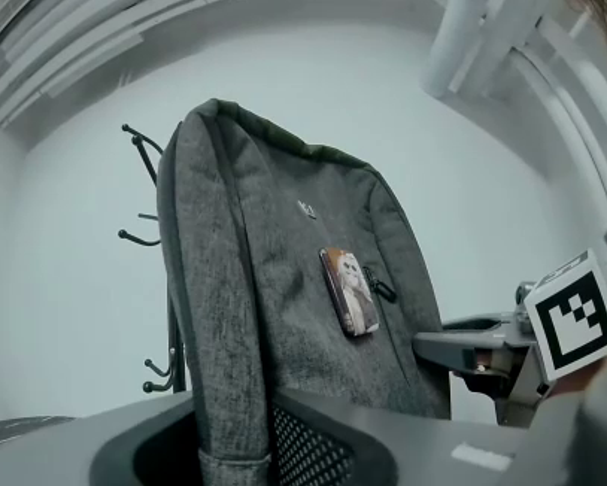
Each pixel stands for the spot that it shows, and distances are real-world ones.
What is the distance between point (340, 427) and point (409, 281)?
8.57 inches

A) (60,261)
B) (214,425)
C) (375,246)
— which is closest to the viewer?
(214,425)

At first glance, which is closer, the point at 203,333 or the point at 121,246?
the point at 203,333

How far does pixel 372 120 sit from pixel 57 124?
223.5cm

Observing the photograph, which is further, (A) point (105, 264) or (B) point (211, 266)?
(A) point (105, 264)

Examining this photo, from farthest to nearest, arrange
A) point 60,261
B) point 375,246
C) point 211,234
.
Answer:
point 60,261 → point 375,246 → point 211,234

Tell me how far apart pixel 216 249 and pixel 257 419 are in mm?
76

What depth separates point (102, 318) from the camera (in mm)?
637

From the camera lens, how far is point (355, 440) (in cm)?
5.4

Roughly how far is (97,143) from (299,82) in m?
1.161

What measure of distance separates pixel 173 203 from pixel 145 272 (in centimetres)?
81.8

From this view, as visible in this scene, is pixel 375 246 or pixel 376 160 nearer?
pixel 375 246

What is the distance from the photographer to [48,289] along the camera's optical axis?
657 mm

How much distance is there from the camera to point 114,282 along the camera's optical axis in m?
0.688

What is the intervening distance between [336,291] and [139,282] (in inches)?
32.91

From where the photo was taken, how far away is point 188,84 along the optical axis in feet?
3.434

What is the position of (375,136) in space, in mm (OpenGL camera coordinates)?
(298, 427, -912)

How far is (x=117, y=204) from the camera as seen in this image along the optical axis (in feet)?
2.626

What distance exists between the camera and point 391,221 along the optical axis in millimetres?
282

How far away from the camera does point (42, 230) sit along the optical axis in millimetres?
764

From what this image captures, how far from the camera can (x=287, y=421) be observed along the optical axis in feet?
0.246

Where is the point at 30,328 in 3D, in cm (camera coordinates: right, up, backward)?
(-143.5, -41.1, -57.8)

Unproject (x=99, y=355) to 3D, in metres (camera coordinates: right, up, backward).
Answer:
(-0.808, -0.443, -0.586)
